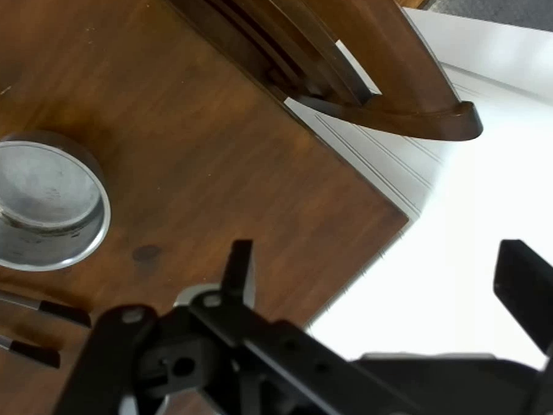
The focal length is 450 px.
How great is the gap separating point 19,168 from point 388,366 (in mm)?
547

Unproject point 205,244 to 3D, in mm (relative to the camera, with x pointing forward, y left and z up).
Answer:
(646, 101, -52)

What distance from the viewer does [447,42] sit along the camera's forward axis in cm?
84.5

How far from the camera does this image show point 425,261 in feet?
2.398

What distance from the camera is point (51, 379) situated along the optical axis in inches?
27.62

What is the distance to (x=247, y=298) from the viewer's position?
0.134 metres

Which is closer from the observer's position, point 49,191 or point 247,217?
point 49,191

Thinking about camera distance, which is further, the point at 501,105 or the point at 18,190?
the point at 501,105

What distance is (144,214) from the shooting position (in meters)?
0.601

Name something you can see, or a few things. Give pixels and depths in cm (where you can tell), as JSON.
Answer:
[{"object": "steel pot", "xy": [27, 191], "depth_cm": 54.4}, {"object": "chair", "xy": [387, 74]}]

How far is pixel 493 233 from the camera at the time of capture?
658 millimetres

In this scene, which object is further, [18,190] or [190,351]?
[18,190]

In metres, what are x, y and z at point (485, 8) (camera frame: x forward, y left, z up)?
(1.415, -0.671, 0.640)

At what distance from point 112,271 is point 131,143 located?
7.56 inches

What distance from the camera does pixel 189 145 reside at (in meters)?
0.570

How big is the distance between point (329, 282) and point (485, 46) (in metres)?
0.494

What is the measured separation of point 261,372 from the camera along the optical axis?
0.296ft

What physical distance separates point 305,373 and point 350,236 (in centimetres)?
63.2
